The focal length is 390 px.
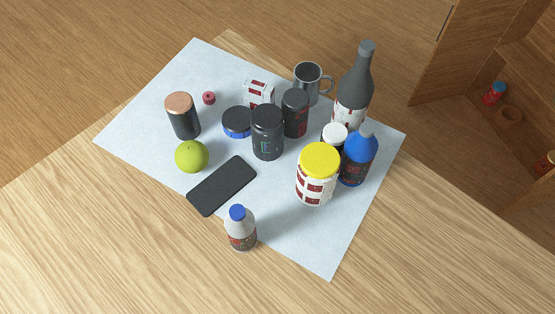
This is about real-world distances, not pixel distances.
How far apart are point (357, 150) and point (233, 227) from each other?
0.952 ft

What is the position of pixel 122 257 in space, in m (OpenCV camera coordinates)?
(-0.332, 0.214, 0.835)

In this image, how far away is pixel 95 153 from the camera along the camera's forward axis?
96.2cm

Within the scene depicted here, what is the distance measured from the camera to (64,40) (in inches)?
80.74

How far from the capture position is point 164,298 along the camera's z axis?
79.4 centimetres

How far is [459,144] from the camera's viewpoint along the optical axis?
174.3 cm

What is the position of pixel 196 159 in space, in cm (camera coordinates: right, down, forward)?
(-18.2, 0.5, 87.9)

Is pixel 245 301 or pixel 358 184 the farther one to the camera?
pixel 358 184

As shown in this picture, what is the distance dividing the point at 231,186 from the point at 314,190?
20.7cm

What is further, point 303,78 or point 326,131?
point 303,78

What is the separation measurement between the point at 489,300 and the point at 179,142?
2.535ft

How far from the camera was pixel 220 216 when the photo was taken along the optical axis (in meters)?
0.878

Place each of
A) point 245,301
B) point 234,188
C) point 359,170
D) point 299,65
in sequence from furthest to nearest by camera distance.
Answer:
point 299,65
point 234,188
point 359,170
point 245,301

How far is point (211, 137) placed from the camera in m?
0.984

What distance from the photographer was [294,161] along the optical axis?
94.9 centimetres

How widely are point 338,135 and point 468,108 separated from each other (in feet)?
4.116

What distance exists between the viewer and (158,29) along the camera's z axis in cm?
209.7
